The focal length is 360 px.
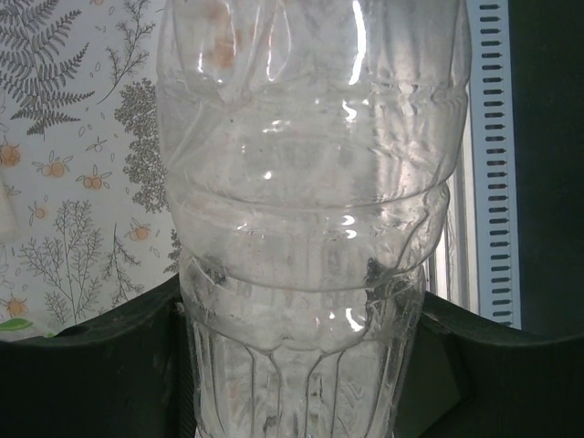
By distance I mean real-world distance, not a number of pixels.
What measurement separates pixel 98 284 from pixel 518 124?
419 millimetres

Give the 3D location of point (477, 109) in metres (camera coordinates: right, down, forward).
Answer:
(0.177, -0.104, 0.332)

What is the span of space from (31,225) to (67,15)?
0.631ft

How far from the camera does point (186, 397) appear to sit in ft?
0.35

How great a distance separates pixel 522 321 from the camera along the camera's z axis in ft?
1.12

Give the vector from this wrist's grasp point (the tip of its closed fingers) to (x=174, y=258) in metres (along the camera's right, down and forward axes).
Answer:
(-0.106, 0.017, 0.178)

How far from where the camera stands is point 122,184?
1.062 feet

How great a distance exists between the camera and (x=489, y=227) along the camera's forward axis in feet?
1.10

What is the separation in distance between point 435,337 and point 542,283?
342mm

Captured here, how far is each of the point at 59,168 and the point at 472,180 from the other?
1.248ft

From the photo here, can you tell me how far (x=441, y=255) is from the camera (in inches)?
13.22

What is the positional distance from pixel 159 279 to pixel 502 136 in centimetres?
34.7

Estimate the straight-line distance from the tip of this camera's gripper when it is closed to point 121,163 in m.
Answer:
0.24

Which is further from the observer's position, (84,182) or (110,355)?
(84,182)

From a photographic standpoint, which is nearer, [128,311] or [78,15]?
[128,311]

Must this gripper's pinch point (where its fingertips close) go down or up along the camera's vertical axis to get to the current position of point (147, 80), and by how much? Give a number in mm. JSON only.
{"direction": "up", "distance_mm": 144}

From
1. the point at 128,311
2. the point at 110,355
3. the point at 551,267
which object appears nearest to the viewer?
the point at 110,355

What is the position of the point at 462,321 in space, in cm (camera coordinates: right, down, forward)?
(3.9, 2.3, 8.0)

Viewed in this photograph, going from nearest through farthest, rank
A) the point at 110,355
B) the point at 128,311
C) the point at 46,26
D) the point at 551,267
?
the point at 110,355
the point at 128,311
the point at 46,26
the point at 551,267

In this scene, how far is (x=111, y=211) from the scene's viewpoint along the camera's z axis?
0.32m

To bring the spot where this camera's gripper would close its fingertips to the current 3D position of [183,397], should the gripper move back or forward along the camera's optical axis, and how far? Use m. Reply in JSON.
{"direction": "back", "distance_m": 0.043}

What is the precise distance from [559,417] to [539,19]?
1.344 feet

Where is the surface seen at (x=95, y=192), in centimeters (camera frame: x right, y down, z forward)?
(-17.6, -2.5, 32.3)

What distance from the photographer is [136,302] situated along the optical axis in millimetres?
97

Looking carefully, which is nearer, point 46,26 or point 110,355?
point 110,355

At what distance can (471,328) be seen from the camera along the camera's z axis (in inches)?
2.99

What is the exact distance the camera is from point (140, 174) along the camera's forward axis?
324mm
